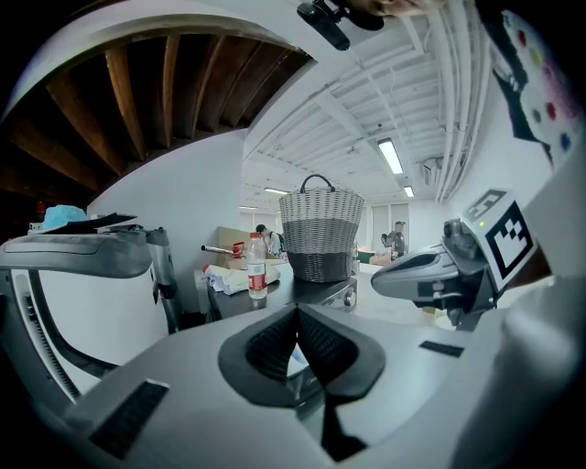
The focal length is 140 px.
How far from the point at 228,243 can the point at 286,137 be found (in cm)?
188.7

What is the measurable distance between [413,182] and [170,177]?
16.128ft

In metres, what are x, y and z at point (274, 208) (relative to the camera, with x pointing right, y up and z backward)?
(-0.779, 1.019, -5.244)

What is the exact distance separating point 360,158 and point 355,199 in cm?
255.7

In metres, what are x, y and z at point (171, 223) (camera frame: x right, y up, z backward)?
(-1.288, 0.113, -1.168)

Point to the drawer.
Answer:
(295,361)

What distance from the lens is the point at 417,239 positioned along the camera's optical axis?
394.8 cm

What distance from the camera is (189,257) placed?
132.0cm

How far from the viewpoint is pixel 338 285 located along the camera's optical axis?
1.841 feet

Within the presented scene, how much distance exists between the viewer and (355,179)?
11.522 ft

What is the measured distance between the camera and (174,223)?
3.903 feet

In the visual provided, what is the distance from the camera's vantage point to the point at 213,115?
3.390 feet

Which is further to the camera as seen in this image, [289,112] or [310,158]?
[310,158]

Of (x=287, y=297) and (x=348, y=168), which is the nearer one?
(x=287, y=297)

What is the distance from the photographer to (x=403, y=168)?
2.452 meters

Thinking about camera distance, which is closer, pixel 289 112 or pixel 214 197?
pixel 289 112

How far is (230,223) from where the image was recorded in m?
1.664

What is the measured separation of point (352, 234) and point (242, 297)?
21.50 inches
